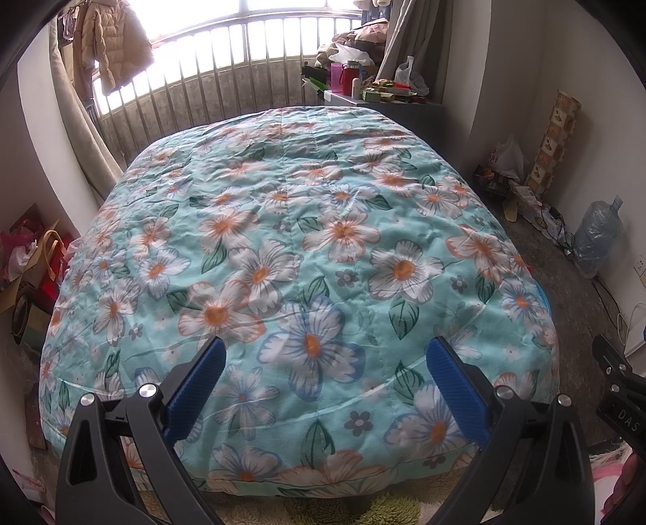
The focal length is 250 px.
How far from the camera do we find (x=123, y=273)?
0.209m

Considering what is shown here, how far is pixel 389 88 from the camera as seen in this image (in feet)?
3.132

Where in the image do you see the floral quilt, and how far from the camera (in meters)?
[299,226], 0.243 meters

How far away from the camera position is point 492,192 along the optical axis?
3.414 ft

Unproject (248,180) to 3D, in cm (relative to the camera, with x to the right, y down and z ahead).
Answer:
(-9.8, -12.0, 30.1)

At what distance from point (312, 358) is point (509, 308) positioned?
0.186m

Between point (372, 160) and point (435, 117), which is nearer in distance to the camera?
point (372, 160)

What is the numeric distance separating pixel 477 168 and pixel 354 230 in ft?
4.669

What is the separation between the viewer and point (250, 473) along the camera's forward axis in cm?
12.0

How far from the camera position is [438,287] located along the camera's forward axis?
0.198 meters

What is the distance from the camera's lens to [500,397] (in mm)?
60

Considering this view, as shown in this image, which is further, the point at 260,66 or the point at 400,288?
the point at 260,66

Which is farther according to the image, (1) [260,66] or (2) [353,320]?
(1) [260,66]

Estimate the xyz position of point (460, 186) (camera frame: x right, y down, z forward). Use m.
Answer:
(0.184, -0.113, 0.283)

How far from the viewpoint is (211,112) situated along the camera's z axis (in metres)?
1.761

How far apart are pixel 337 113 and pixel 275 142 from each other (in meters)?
0.185

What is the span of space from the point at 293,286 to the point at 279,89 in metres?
2.335

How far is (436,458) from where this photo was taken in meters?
0.123
